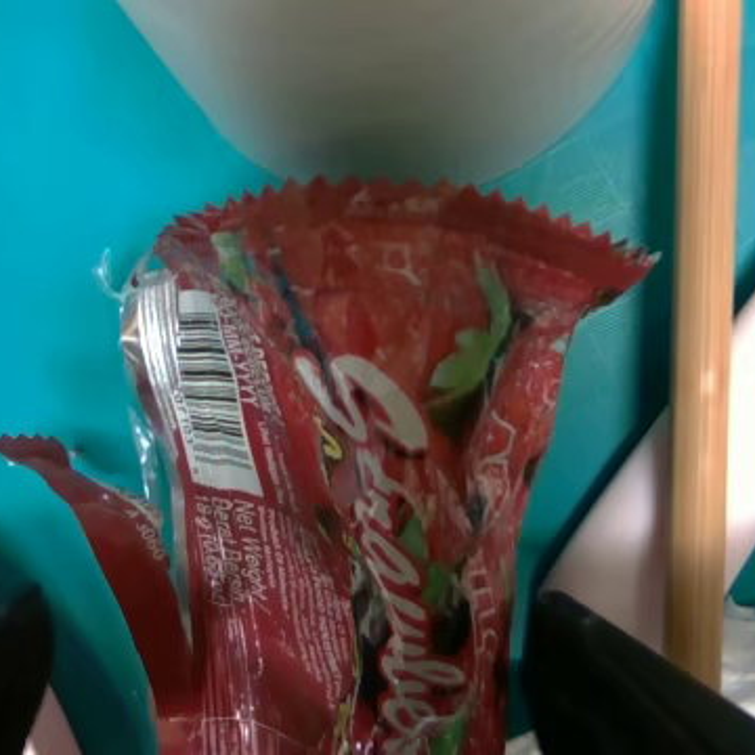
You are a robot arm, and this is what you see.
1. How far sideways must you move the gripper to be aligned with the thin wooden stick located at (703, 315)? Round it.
Right 6 cm.
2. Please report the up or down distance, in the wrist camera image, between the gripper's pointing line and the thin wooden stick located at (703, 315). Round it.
Up 4 cm.
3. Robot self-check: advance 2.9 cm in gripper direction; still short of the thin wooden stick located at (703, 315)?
No.
